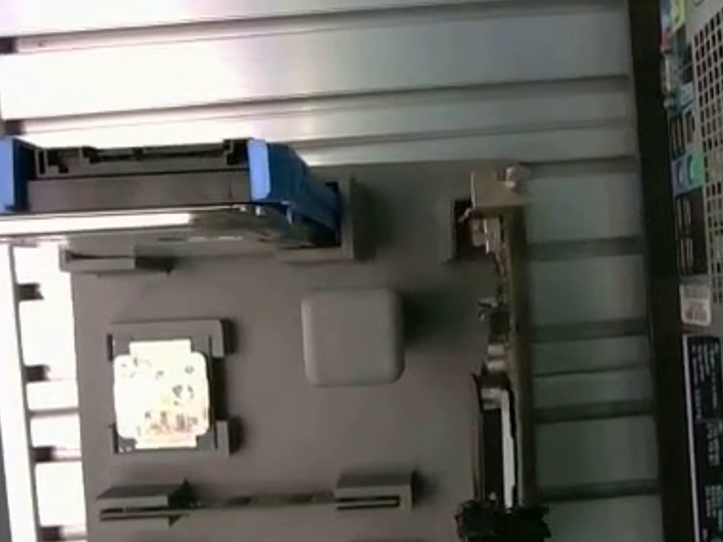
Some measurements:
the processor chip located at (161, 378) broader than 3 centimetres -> yes
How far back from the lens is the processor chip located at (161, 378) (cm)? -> 34.2
